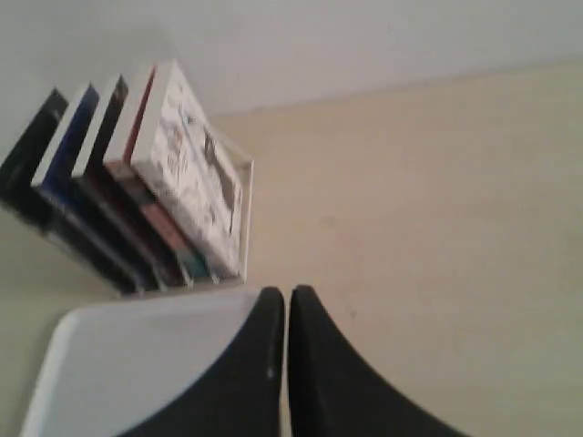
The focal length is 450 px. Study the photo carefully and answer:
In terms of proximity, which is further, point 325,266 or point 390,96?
point 390,96

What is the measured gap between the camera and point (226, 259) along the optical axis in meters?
0.470

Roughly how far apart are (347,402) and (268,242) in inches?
18.27

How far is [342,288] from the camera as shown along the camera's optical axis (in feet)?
1.525

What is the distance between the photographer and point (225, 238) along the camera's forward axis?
47.3 cm

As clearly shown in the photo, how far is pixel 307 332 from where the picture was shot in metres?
0.092

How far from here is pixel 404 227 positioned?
0.492m

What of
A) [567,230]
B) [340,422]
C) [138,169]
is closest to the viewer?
[340,422]

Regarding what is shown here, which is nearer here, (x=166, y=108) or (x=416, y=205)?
(x=166, y=108)

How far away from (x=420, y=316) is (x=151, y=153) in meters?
0.282

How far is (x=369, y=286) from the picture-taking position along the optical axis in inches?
18.02

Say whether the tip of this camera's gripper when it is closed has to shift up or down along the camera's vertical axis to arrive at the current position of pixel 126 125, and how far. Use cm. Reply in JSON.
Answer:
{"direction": "up", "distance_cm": 9.6}

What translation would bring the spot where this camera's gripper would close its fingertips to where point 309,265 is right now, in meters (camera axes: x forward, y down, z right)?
(0.374, 0.041, 0.022)

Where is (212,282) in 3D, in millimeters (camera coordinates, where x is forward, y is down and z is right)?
(513, 95, -88)

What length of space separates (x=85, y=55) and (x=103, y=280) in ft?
1.053

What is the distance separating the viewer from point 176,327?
0.487 m

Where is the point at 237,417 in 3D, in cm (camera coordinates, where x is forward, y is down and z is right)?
(6.3, 3.0, -0.7)

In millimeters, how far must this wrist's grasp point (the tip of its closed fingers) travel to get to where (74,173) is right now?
308

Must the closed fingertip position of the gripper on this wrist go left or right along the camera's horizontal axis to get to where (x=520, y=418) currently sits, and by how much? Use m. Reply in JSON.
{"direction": "right", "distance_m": 0.178}

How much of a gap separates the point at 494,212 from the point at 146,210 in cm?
35.0

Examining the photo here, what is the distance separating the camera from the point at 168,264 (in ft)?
1.617

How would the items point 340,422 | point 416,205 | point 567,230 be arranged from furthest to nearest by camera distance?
point 416,205 > point 567,230 > point 340,422

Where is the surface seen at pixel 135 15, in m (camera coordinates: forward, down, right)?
(0.587, -0.238, -0.200)

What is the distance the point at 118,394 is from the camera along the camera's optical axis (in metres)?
0.455

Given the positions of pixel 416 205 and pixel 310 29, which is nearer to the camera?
pixel 416 205

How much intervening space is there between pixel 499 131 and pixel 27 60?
653 mm

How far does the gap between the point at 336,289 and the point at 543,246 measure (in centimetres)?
20.3
